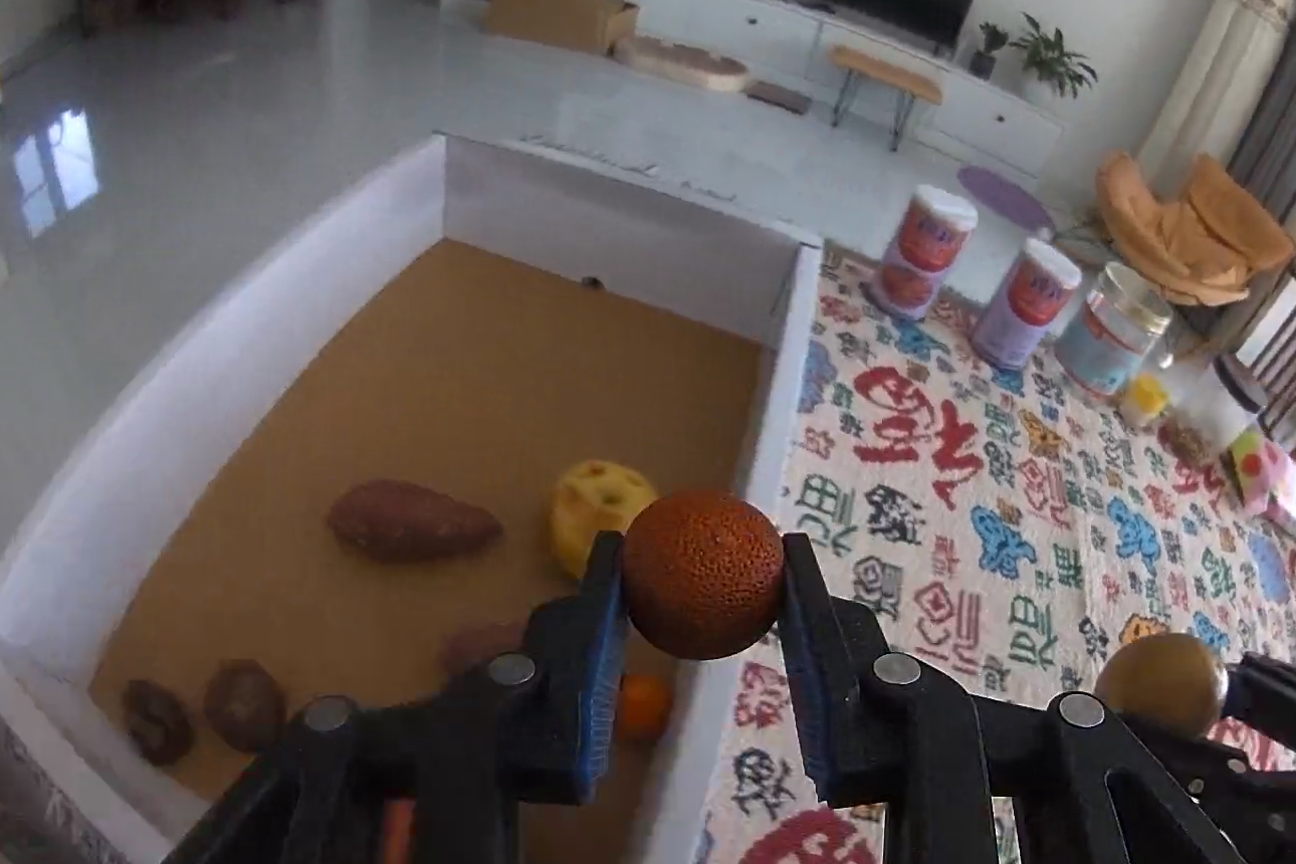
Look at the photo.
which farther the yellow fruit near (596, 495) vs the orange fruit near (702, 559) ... yellow fruit
